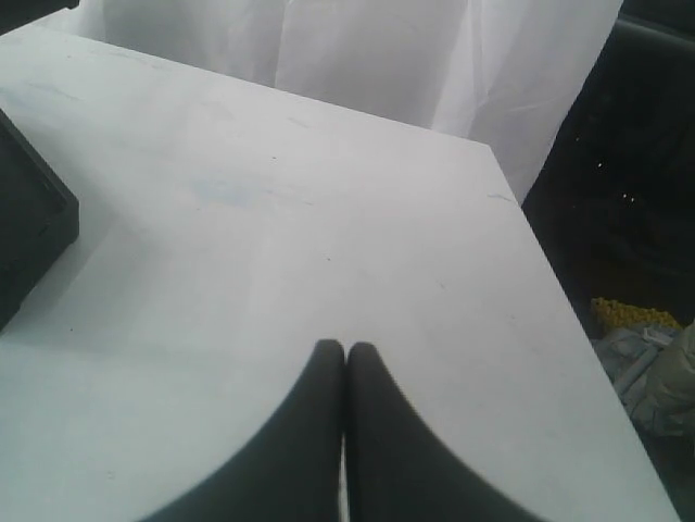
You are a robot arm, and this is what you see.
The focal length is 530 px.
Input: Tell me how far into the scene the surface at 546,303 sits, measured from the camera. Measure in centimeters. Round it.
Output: 46 centimeters
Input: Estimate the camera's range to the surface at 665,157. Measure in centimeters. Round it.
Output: 201 centimeters
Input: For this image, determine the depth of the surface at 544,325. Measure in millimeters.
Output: 435 millimeters
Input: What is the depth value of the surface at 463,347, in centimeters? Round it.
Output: 39 centimeters
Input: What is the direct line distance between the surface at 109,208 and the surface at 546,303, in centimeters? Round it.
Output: 37 centimeters
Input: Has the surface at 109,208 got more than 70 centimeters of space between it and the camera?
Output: nope
